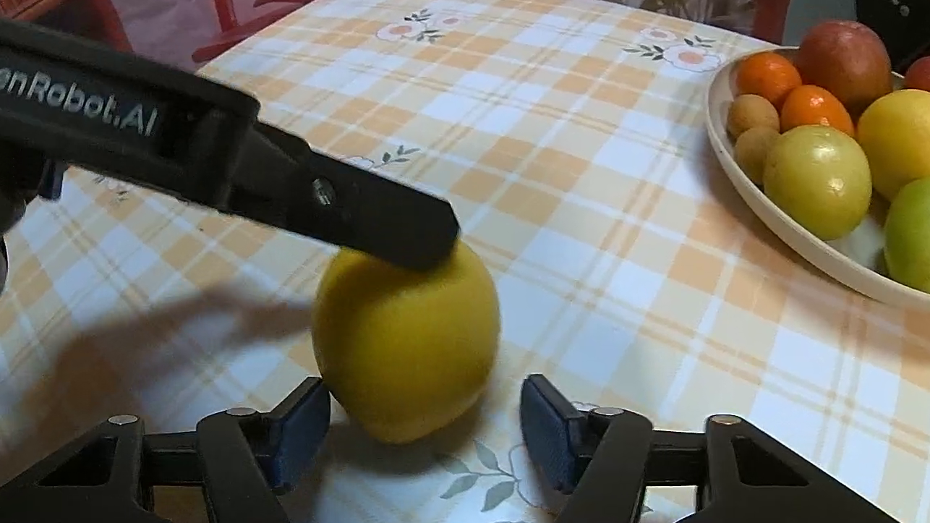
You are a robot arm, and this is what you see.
The span of the large lemon at x=403, y=343 from edge to edge is 1.8 inches.
